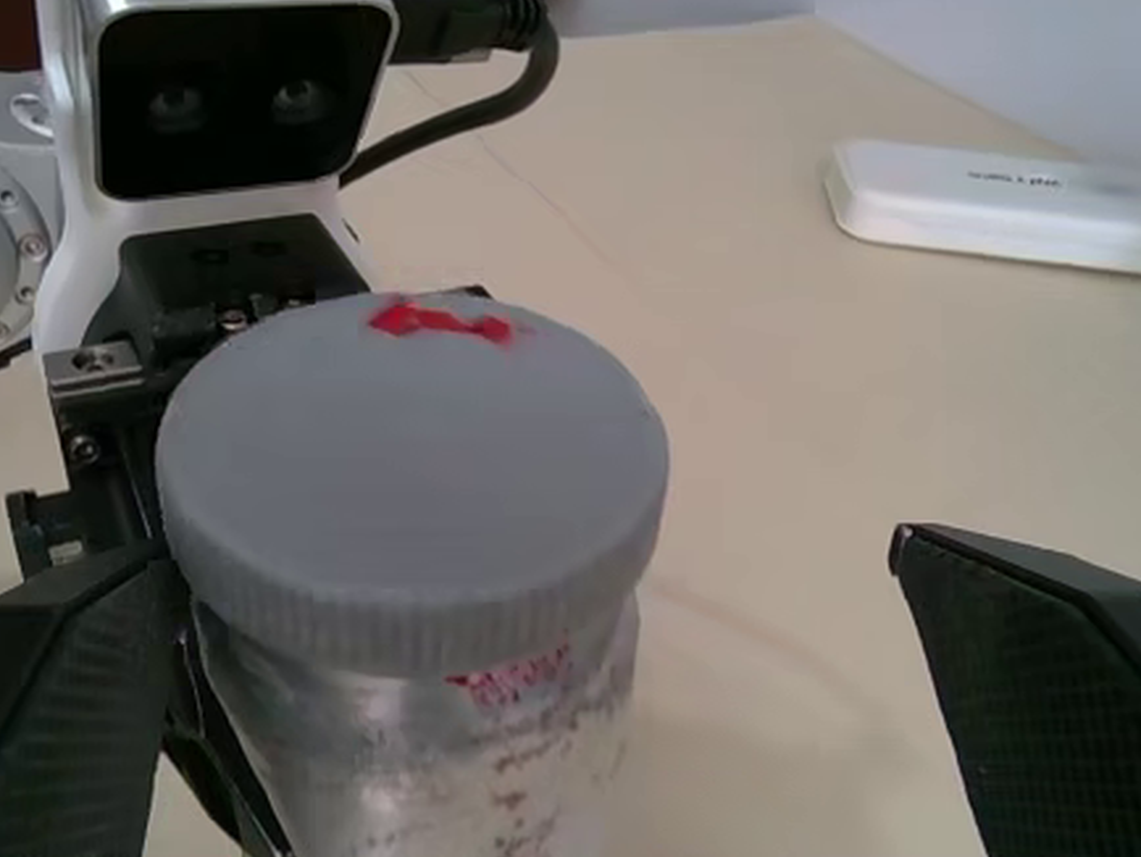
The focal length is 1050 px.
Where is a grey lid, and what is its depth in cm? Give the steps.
Pixel: (421, 500)
Edges: (159, 485), (666, 485)
Size in pixels = 666 − 159 = 507 px
True size ≈ 4.7 cm
Distance = focal length × true size / size in pixels = 1050 × 4.7 / 507 = 9.7 cm
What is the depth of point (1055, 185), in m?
0.589
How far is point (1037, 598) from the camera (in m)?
0.080
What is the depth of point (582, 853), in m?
0.125
